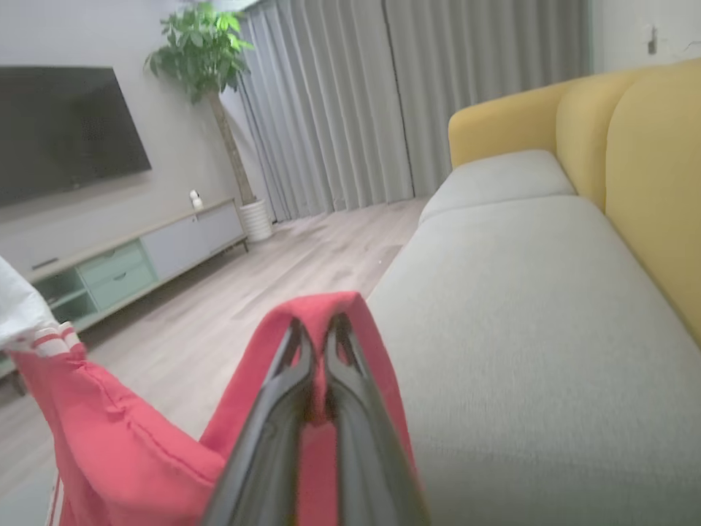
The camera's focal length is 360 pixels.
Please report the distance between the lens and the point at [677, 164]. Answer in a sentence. From the lens, the point at [677, 164] is about 0.66 meters away.
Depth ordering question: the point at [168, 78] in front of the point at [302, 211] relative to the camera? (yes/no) yes
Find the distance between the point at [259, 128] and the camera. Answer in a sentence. The z-distance from the camera to the point at [259, 128] is 3.94 meters.
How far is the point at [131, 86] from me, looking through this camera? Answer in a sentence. Relative to the camera, the point at [131, 86] sits at a depth of 2.62 meters.
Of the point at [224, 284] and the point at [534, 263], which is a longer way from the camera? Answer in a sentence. Between the point at [534, 263] and the point at [224, 284], the one that lies farther from the camera is the point at [224, 284].
